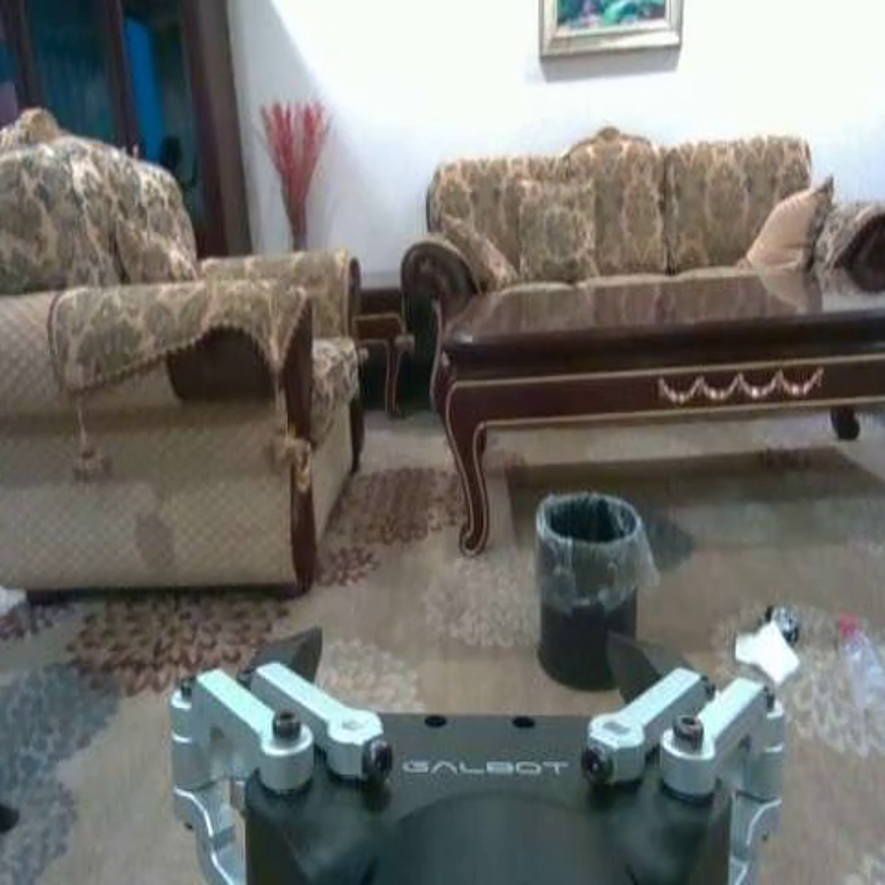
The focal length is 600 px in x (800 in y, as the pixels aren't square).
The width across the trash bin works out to 0.7 feet.
